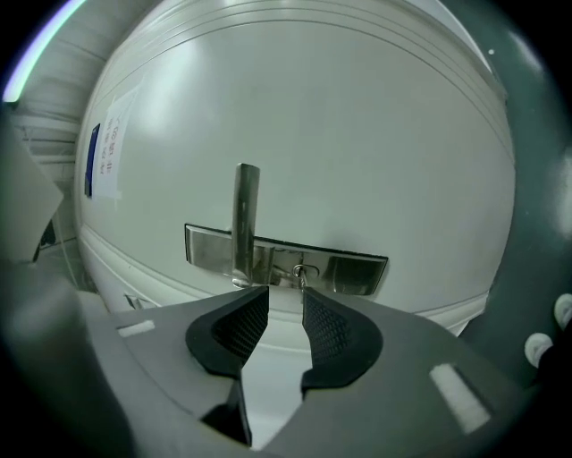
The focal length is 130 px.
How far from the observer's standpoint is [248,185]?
0.12m

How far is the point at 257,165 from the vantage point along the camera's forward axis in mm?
170

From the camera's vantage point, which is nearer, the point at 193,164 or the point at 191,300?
the point at 193,164

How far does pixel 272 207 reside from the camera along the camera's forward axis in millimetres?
181

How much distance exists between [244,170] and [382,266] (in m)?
0.24

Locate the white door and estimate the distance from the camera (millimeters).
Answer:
[313, 116], 151 millimeters

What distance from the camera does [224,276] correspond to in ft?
0.68

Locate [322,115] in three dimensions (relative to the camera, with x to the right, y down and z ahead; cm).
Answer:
(4.9, -15.0, 15.0)

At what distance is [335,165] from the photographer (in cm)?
16.4

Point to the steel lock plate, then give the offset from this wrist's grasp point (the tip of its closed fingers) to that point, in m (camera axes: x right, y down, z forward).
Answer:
(353, 271), offset (0.110, 0.017, 0.082)

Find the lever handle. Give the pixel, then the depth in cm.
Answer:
[246,202], 12.5 cm

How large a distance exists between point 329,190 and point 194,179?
0.657 feet

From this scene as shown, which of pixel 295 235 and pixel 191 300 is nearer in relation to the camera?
pixel 295 235

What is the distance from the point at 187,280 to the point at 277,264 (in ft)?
0.62

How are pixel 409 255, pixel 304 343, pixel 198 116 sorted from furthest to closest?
pixel 304 343 → pixel 409 255 → pixel 198 116

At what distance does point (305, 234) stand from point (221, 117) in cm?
21.5

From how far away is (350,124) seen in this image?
0.15 metres

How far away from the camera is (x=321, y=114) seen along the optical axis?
0.15m

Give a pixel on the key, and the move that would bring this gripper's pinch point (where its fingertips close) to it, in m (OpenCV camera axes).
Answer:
[302,271], offset (0.030, 0.013, 0.083)

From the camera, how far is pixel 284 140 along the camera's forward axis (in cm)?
16.1

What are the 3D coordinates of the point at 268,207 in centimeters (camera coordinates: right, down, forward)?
(-2.4, -2.6, 18.1)
